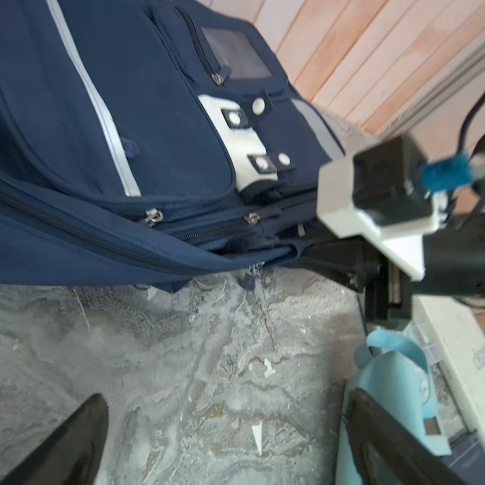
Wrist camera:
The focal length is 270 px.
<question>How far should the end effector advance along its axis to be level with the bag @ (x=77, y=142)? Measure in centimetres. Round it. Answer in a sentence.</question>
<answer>The bag @ (x=77, y=142) lies ahead of the gripper tips, along the gripper axis, by 10 cm.</answer>
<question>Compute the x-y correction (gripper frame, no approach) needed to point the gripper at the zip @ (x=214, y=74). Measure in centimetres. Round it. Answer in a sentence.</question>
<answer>To center the zip @ (x=214, y=74) on the tool axis, the gripper moves 1 cm left and 11 cm up.</answer>
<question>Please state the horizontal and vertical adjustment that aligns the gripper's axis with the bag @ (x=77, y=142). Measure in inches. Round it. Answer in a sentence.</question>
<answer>The alignment correction needed for the bag @ (x=77, y=142) in the gripper's own frame is 3 in left and 3 in up.</answer>
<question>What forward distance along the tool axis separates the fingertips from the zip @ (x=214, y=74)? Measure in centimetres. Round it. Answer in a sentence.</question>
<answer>The forward offset of the zip @ (x=214, y=74) from the gripper's fingertips along the tool axis is 28 cm.</answer>
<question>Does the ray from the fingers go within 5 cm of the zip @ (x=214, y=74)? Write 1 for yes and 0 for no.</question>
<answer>0</answer>
